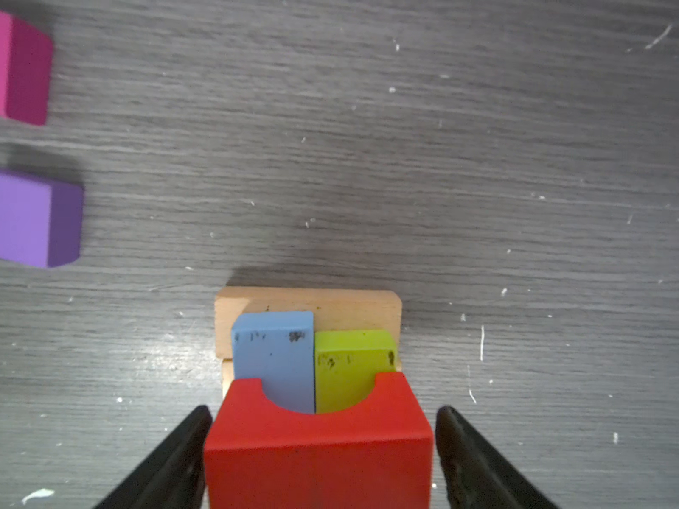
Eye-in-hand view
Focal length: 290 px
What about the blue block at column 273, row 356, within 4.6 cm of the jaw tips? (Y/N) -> Y
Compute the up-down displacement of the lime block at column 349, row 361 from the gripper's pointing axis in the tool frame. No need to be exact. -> 1 cm up
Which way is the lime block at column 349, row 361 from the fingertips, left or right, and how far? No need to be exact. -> 1 cm right
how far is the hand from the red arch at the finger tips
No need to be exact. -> Roughly 2 cm
